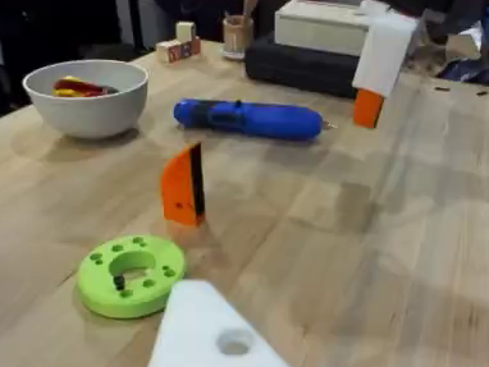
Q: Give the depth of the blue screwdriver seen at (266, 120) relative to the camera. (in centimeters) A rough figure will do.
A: 63 cm
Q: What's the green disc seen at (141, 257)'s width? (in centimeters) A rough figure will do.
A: 8 cm
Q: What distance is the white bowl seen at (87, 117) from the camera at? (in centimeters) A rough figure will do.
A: 56 cm
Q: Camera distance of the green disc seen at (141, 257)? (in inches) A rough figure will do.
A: 16 in
